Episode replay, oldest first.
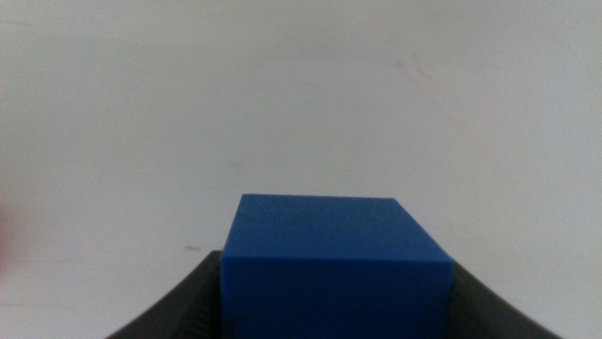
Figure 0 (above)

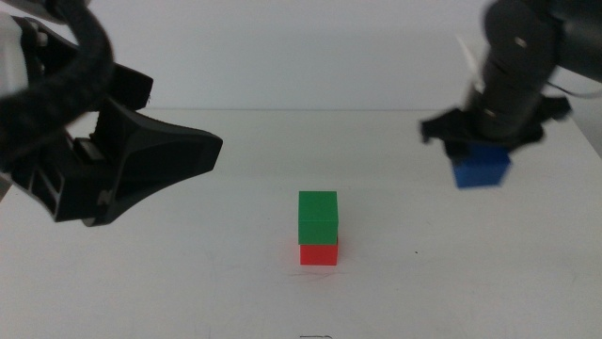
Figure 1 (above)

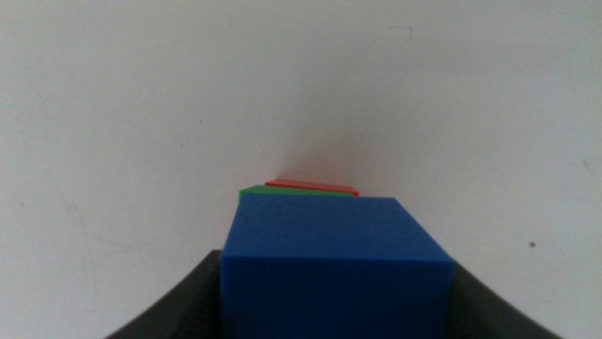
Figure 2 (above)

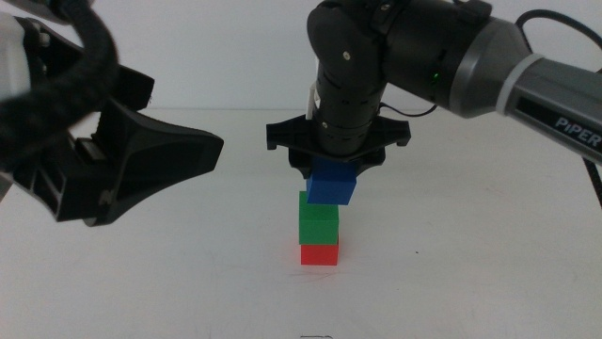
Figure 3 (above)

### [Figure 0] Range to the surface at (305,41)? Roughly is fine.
about 288 mm

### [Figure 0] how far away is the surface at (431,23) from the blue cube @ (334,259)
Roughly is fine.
about 250 mm

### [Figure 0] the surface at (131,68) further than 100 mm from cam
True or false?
true

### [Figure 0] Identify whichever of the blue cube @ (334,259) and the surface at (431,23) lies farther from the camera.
the surface at (431,23)

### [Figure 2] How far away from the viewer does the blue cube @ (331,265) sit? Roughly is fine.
about 103 mm

